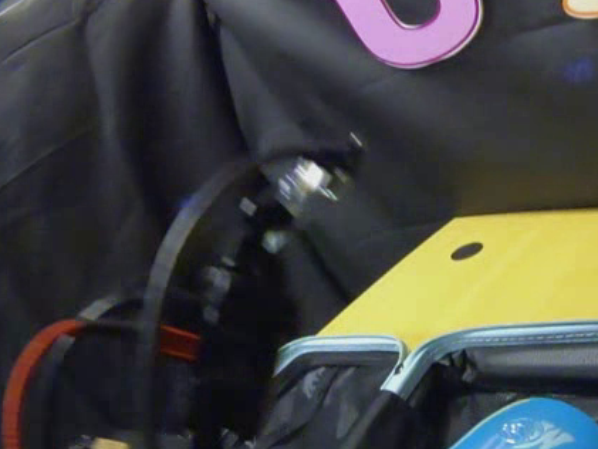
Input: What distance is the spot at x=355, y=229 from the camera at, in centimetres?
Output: 101 cm.
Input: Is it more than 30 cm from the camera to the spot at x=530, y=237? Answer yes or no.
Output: Yes.
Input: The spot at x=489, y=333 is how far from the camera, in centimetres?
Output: 34 cm.
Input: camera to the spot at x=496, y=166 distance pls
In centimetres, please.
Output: 69 cm.
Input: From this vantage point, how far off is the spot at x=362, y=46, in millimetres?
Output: 773 mm.
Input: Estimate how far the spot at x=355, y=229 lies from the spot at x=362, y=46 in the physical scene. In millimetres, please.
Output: 447 mm.
